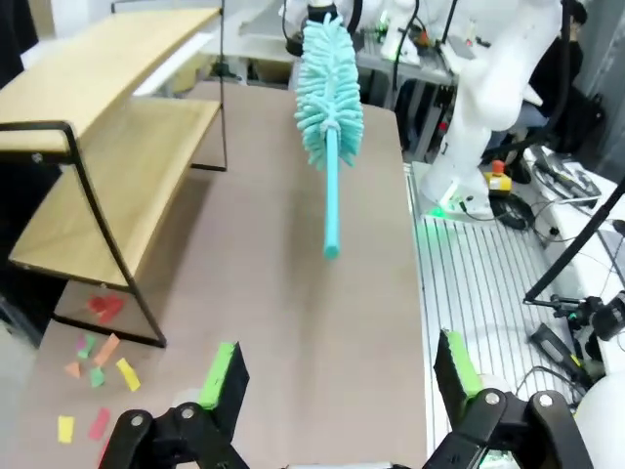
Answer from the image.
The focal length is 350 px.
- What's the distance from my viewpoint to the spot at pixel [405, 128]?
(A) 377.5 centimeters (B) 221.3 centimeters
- B
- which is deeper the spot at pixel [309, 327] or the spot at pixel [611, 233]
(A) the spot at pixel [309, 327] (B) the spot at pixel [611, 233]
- B
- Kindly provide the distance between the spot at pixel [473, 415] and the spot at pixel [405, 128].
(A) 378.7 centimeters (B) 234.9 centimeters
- B
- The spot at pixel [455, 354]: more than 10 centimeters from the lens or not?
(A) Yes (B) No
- A
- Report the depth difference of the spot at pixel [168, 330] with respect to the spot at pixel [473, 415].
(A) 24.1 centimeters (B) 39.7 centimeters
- B
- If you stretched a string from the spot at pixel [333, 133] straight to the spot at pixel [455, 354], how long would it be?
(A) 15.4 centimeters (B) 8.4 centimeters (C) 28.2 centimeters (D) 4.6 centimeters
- C
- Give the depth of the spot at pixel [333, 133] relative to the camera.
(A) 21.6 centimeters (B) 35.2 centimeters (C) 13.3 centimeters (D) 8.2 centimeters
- B
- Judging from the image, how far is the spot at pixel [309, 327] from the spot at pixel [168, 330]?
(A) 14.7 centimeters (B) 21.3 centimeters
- B
